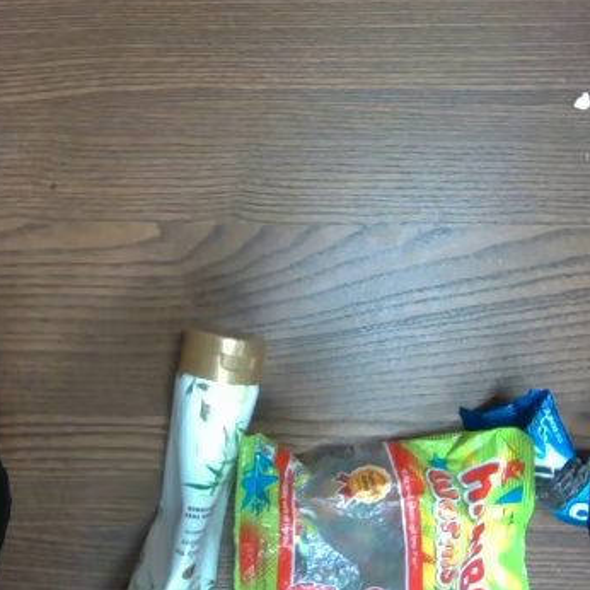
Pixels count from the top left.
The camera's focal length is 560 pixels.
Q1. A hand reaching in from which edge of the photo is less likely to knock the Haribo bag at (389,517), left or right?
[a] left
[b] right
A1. [a] left

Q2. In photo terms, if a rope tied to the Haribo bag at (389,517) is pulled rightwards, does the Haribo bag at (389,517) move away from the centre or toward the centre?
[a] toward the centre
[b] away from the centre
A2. [b] away from the centre

